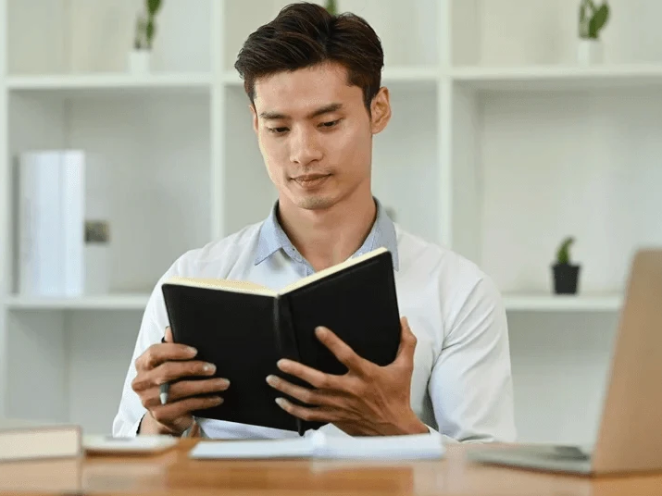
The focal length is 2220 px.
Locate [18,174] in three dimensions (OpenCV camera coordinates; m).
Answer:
(-0.81, -0.19, 5.73)

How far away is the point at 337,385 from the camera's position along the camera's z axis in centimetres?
307

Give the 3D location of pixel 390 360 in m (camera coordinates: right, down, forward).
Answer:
(0.09, 0.16, 3.26)

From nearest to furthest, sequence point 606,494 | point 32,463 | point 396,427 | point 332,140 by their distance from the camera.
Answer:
point 606,494 < point 32,463 < point 396,427 < point 332,140

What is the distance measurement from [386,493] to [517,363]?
3.92 metres

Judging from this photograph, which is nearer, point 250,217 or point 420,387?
point 420,387

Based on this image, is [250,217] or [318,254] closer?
[318,254]

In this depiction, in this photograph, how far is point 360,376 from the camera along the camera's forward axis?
3128 mm

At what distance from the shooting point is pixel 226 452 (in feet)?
8.55

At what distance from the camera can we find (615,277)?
19.1 feet

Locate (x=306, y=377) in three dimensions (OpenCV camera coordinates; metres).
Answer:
(-0.03, 0.18, 3.05)

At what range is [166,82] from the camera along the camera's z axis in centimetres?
554

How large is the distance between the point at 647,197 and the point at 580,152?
0.71 ft

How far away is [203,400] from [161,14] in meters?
3.13

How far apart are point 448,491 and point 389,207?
13.0ft

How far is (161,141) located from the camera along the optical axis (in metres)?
6.26

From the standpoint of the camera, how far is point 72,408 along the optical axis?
6283 mm

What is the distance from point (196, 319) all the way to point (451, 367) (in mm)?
838

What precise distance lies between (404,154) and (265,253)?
6.18 feet

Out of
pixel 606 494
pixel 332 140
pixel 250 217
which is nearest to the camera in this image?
pixel 606 494

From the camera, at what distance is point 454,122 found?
5393 mm

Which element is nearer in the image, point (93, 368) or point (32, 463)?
point (32, 463)

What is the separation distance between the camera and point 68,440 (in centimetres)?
255
